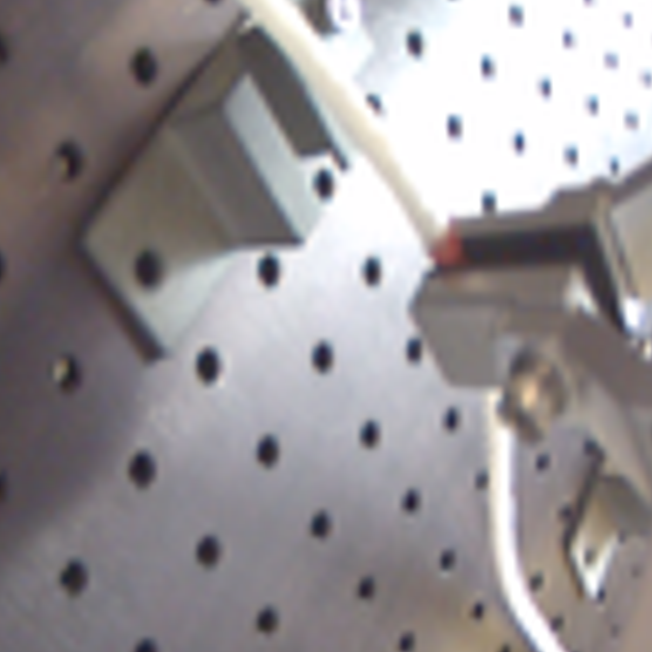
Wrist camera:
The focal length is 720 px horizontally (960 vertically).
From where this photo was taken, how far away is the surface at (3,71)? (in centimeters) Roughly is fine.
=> The depth is 14 centimeters.
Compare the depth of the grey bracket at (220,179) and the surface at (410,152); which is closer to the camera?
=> The grey bracket at (220,179) is closest.
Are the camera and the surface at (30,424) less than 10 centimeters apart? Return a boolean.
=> false
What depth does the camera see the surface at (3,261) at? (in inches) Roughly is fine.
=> Somewhere near 6 inches.
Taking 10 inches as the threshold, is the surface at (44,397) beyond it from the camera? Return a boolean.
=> false
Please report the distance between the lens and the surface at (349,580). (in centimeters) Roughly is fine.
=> I'd estimate 20 centimeters.
